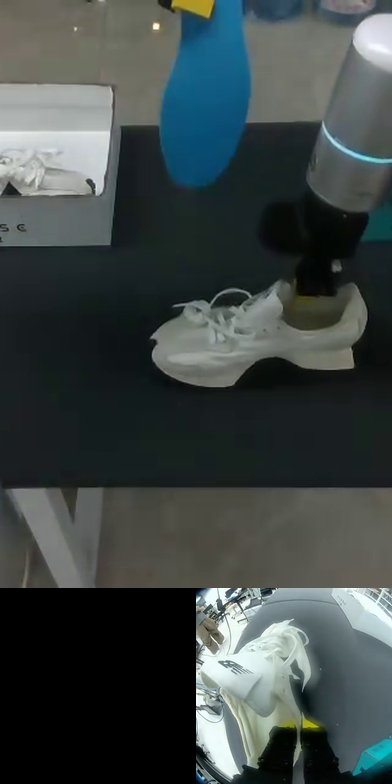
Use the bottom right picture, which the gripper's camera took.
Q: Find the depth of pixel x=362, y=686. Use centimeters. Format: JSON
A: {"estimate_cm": 16.2}
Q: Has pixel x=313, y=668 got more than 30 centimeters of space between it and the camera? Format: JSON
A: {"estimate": false}
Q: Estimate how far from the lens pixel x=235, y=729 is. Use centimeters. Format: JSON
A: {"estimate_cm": 17.4}
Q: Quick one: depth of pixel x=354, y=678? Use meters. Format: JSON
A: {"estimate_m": 0.168}
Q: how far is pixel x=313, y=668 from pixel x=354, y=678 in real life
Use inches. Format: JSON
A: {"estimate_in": 4.1}
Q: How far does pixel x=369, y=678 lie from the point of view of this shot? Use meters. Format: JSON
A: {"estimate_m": 0.163}
